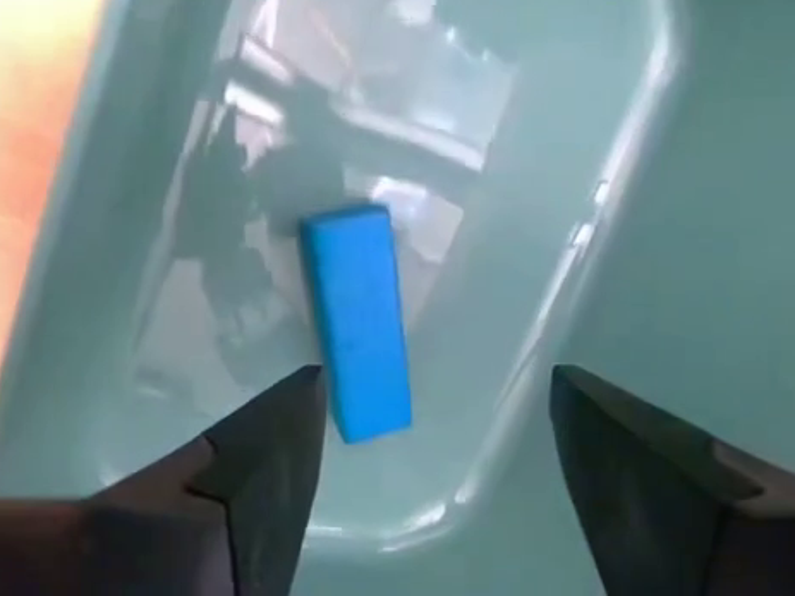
[request] Assuming grippers parked at each side edge of the image and the closer one picks things up, will the left gripper pick up the teal bin @ column 636, row 143?
[reply] no
[request] To move the teal bin @ column 636, row 143 farther from the frame's centre, would a left or right pan of the camera help?
[reply] left
